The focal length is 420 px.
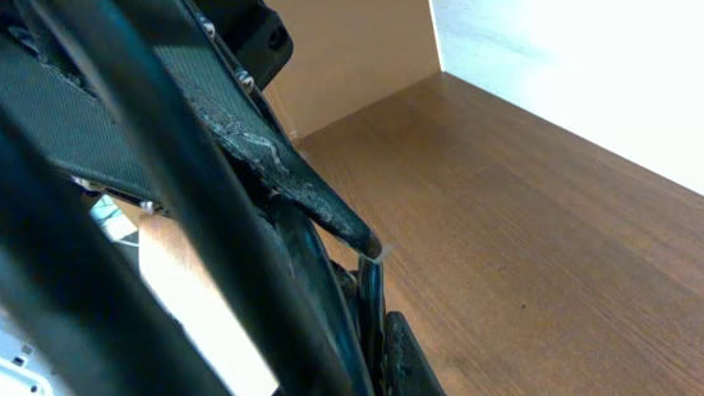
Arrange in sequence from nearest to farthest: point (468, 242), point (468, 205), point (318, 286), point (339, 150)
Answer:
point (318, 286), point (468, 242), point (468, 205), point (339, 150)

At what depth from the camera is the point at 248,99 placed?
0.080m

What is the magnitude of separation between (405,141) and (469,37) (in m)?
0.272

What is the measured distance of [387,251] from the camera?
2.123 ft

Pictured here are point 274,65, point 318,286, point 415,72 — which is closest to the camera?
point 318,286

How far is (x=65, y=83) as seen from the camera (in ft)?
0.280

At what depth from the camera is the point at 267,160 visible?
0.079m

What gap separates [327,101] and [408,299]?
555mm

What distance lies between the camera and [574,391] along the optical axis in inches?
16.82

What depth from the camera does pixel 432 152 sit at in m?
0.803

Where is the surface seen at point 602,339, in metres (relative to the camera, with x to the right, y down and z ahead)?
(0.282, 0.159, 0.458)

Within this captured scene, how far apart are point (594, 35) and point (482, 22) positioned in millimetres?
266

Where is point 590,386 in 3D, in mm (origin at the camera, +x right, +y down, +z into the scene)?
(250, 197, 427)

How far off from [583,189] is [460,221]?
19.4 cm

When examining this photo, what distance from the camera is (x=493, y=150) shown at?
0.758 metres

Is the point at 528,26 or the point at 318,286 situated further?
the point at 528,26

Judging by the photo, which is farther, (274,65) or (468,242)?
(468,242)

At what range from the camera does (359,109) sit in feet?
3.322

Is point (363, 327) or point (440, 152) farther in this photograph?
point (440, 152)

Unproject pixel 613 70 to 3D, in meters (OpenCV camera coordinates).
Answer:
(0.391, -0.189, 0.599)

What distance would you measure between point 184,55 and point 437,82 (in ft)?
3.287

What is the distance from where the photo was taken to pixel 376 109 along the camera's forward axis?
99.9 cm

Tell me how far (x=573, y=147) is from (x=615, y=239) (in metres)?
0.213
